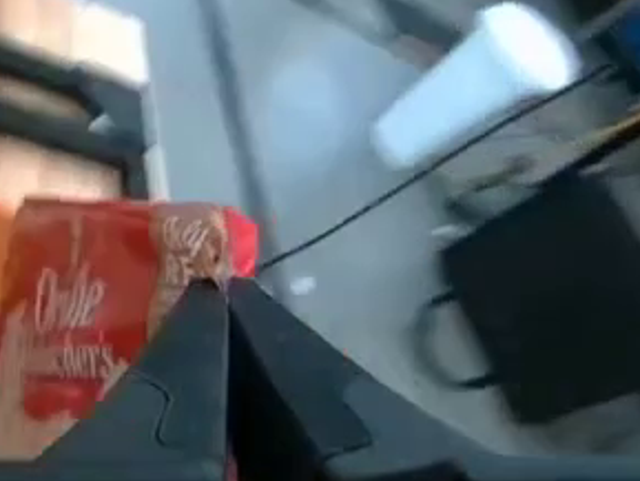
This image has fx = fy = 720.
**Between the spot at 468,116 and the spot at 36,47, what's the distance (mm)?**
That's roughly 2299 millimetres.

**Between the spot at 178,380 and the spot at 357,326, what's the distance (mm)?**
That's roughly 2110 millimetres.

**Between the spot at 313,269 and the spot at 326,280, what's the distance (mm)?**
That's roughly 51 millimetres.

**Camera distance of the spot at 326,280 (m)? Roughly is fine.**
About 2.17 metres.

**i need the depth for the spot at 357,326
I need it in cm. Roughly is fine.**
The camera is 217 centimetres from the spot at 357,326.

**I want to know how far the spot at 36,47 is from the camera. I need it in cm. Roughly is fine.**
Roughly 51 centimetres from the viewpoint.

